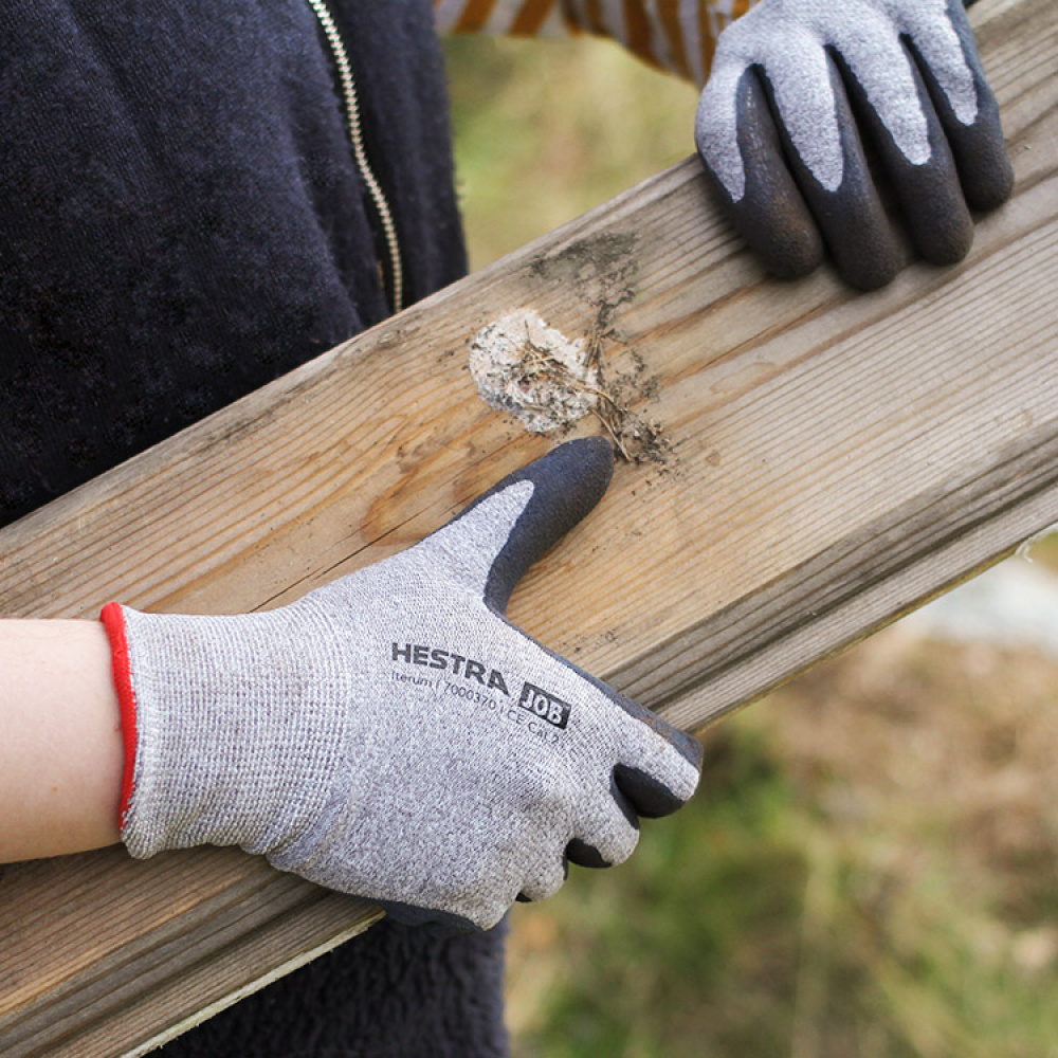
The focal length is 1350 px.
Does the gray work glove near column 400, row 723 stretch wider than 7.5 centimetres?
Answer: yes
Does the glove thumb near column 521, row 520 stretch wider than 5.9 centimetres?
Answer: no
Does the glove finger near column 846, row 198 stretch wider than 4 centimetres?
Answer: no
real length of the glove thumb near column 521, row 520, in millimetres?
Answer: Best guess, 67 millimetres.
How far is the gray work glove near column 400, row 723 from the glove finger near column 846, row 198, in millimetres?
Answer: That's roughly 223 millimetres.
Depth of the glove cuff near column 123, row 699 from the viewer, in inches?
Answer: Close to 15.6 inches.
